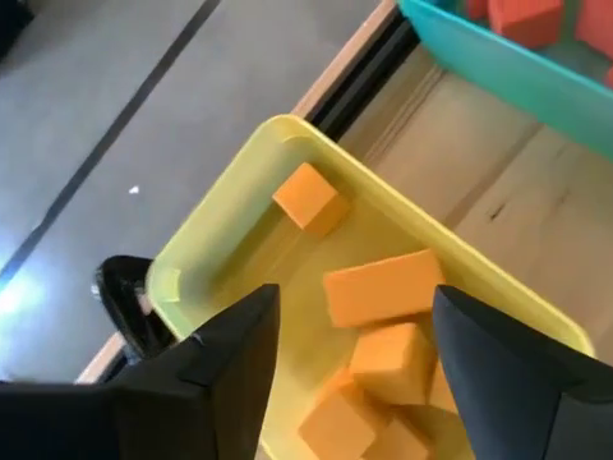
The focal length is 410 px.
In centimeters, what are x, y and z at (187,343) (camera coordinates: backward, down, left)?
(-7.3, 2.0, 2.1)

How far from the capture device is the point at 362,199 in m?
0.254

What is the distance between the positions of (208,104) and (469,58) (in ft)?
4.529

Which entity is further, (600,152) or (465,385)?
(600,152)

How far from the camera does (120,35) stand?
1.821 meters

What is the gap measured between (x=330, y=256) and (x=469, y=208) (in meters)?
0.087

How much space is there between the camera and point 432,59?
0.848ft

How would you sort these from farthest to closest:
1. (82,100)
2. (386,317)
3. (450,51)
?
(82,100)
(450,51)
(386,317)

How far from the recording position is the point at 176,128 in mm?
1537

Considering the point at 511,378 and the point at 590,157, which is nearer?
the point at 511,378

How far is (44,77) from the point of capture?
1.992 m

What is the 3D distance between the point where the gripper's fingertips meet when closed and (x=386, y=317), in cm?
10.1

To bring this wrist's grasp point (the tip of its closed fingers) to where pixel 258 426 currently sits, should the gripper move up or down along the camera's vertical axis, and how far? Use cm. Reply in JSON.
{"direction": "down", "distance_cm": 1.9}

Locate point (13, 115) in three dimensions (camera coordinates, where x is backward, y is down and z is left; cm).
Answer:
(-202.8, -54.5, 139.6)

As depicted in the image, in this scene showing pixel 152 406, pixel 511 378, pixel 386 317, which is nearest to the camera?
pixel 152 406

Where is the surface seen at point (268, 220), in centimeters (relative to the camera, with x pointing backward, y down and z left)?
(-27.2, -0.6, 2.4)

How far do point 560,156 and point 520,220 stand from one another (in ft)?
0.133

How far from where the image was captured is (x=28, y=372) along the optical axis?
1.588m

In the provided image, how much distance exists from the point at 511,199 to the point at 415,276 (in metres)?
0.074

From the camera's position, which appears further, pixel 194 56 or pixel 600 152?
pixel 194 56

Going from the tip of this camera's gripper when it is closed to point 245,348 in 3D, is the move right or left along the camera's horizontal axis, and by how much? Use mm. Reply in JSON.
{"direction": "left", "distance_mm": 26}

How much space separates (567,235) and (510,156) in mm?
53

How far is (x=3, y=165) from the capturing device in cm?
197.2

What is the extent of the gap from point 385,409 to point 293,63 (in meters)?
1.276

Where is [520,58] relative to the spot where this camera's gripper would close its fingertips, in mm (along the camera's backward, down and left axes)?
(-67, -95, -78)

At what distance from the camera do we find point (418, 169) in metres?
0.247

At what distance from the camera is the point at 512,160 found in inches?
8.89
